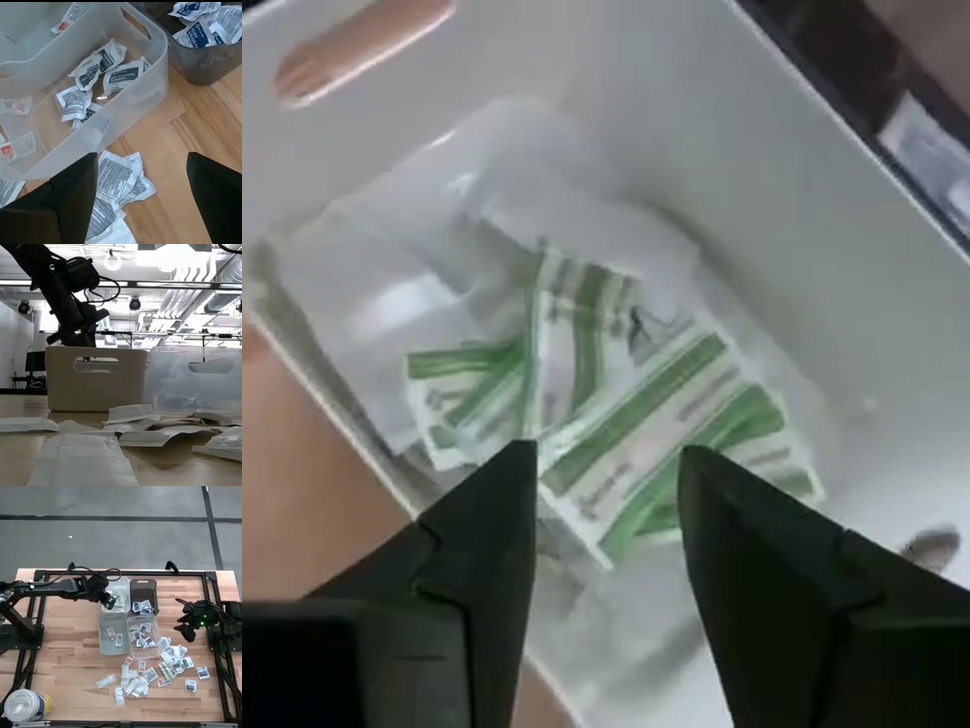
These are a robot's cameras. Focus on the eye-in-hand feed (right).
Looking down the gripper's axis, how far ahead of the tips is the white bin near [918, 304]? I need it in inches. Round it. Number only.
3
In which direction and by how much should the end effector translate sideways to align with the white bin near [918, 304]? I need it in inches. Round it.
right: 3
